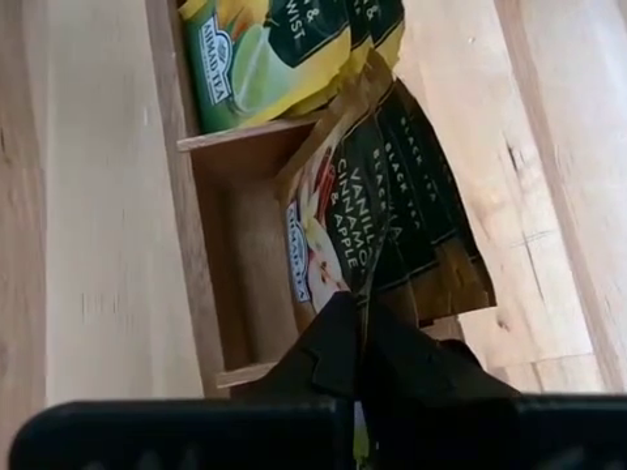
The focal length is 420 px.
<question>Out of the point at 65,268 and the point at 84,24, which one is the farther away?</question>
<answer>point at 84,24</answer>
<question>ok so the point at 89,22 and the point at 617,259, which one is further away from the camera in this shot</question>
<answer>point at 89,22</answer>
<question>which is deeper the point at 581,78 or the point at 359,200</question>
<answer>point at 581,78</answer>
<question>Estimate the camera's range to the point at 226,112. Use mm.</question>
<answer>156</answer>
